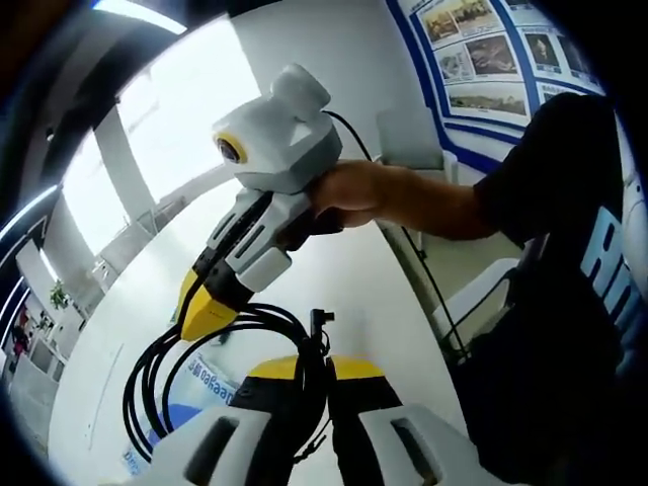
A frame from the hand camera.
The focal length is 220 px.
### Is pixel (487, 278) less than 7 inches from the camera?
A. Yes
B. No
B. No

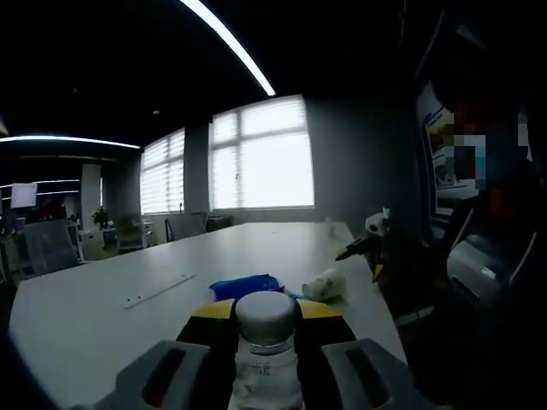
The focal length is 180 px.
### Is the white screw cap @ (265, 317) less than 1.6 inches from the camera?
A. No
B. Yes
A. No

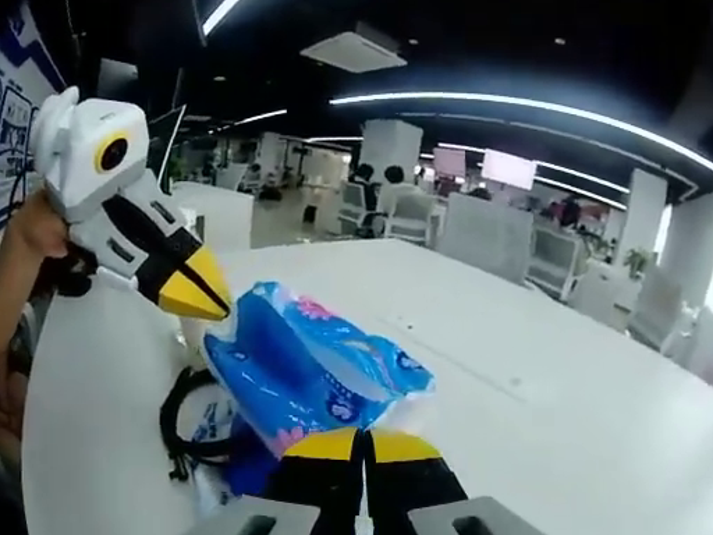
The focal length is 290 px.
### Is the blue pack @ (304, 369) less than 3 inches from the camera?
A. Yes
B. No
B. No

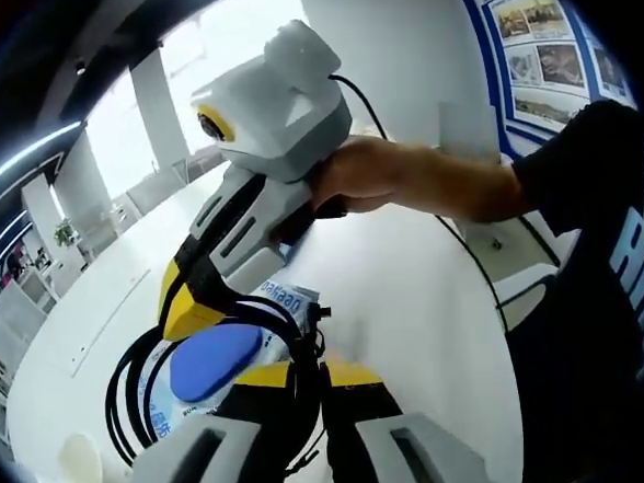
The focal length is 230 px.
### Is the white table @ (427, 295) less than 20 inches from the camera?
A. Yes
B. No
A. Yes

